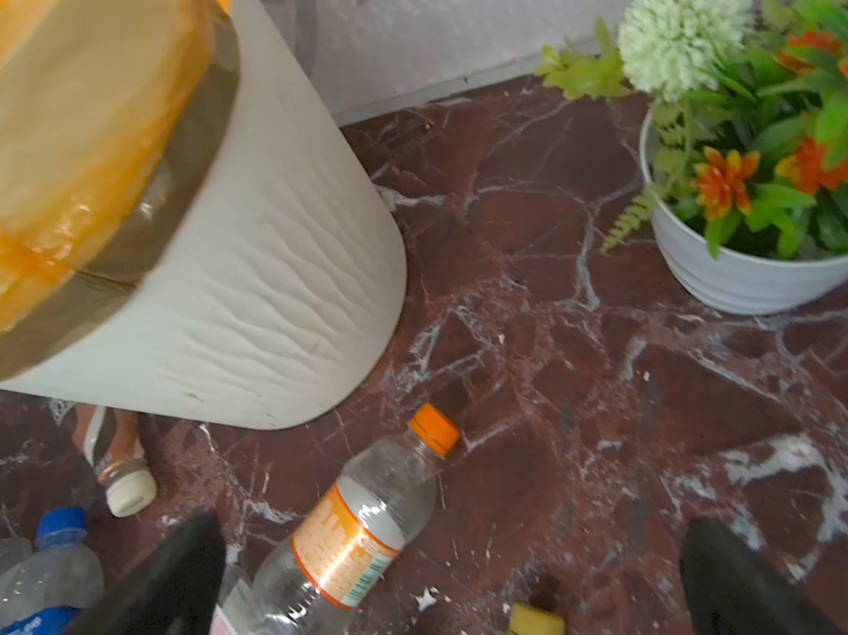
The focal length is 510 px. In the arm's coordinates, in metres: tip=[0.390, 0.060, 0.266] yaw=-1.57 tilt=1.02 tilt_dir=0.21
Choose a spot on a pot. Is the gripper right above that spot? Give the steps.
Pot: at (745, 285)
Where the gripper would land: (578, 551)
Error right in the picture ≈ 0.107 m
Error up in the picture ≈ 0.109 m
Picture right, in the arm's axes = (cos(yaw), sin(yaw)) = (cos(-1.57), sin(-1.57)) = (0.001, -1.000)
Picture up, in the arm's axes = (-sin(yaw), cos(yaw)) = (1.000, 0.001)
Move = error right · picture right + error up · picture up = 0.107 · (0.001, -1.000) + 0.109 · (1.000, 0.001) = (0.109, -0.107) m
Target = tip + move = (0.390, 0.060) + (0.109, -0.107) = (0.499, -0.047) m
Distance to move = √(0.109² + (-0.107)²) = 0.153 m
Lined up (within 0.02 m)? 0.153 ≥ 0.02, so no
